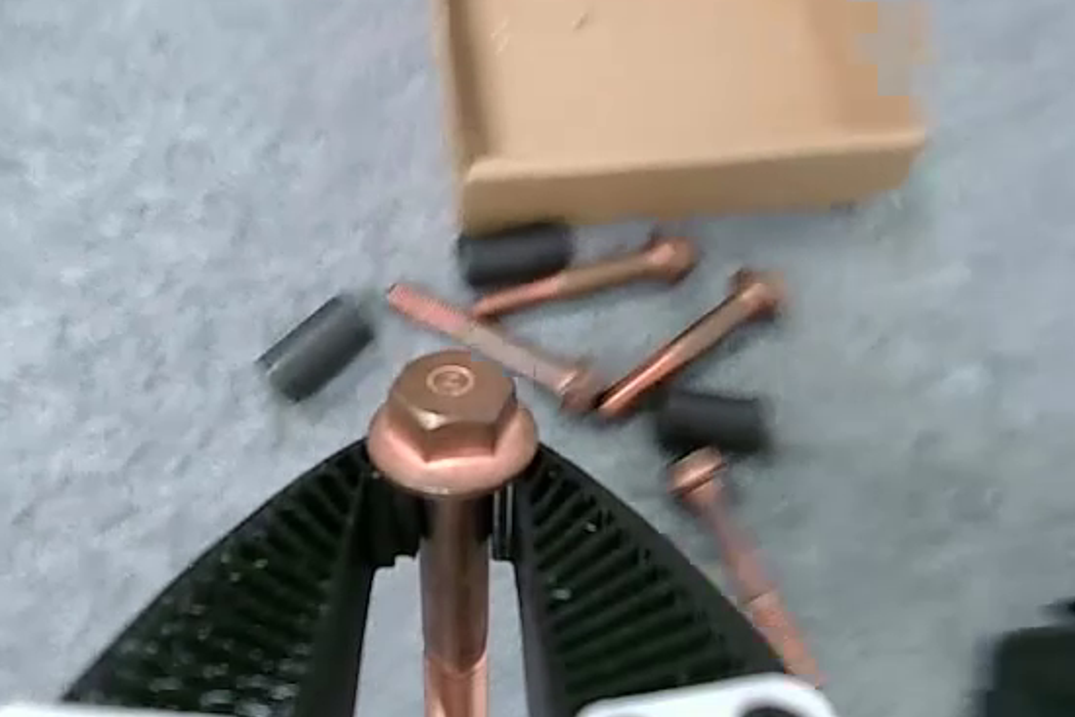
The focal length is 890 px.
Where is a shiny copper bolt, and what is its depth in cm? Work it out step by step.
Pixel: (665, 260)
Opposite edges: (495, 291), (697, 253)
Apparent span = sqrt((697 - 495)^2 + (291 - 253)^2) = 206 px
Real span: about 7.2 cm
Distance = focal length * real span / apparent span = 890 * 7.2 / 206 = 31.1 cm
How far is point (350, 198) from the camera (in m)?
0.333
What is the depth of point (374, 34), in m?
0.365
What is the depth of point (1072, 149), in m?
0.346
